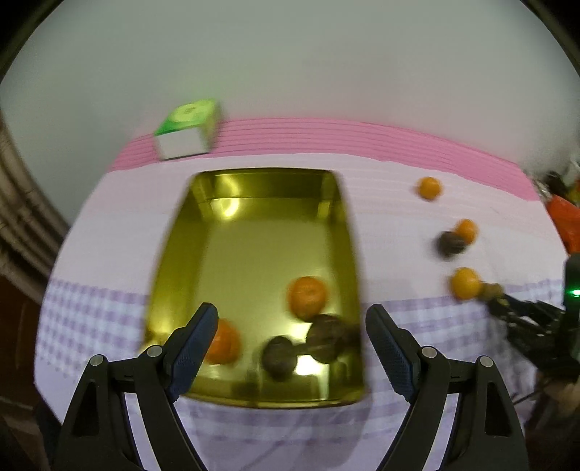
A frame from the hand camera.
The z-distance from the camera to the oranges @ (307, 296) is 0.187 metres.
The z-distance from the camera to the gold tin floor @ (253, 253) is 0.243 metres.
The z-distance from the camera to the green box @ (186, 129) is 0.305 metres.
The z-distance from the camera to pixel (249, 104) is 0.395 metres.
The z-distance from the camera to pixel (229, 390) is 0.165 metres.
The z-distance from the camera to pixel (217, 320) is 0.106 metres.
